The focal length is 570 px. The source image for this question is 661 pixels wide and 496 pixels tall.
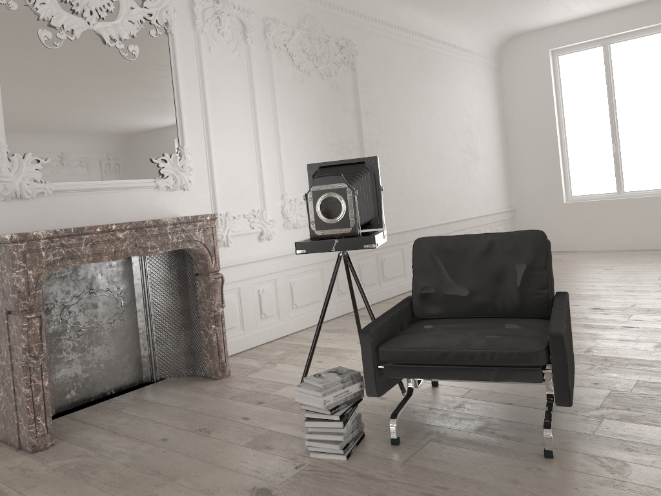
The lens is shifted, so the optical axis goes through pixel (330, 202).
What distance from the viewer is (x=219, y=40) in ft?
16.8

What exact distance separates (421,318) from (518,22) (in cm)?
726

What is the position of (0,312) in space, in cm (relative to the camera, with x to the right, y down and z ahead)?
(-192, 64, 332)

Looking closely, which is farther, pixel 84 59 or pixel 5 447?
pixel 84 59

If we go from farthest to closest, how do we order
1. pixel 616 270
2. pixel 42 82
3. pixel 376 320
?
pixel 616 270, pixel 42 82, pixel 376 320

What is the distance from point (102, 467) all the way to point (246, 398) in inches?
41.7

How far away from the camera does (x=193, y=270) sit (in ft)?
14.3

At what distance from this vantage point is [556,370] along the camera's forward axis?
2.51 metres

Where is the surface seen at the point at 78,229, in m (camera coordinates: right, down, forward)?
(-1.54, 0.17, 3.48)

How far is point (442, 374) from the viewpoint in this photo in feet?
8.88

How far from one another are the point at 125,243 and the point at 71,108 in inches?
42.3

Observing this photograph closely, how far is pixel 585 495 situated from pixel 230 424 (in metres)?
1.95

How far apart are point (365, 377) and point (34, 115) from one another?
109 inches

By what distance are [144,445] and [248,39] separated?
3.62 m

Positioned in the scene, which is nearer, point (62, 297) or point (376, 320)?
point (376, 320)

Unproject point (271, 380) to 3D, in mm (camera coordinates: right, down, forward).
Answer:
(-428, 1287, 4135)

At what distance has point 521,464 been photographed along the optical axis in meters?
2.53

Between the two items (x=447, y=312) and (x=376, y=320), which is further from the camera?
(x=447, y=312)

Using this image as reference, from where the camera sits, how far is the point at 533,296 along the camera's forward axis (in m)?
3.21

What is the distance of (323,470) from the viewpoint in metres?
2.66

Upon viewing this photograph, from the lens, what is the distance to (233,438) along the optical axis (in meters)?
3.14

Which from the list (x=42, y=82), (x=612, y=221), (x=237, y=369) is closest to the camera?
(x=42, y=82)

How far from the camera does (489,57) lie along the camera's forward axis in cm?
989
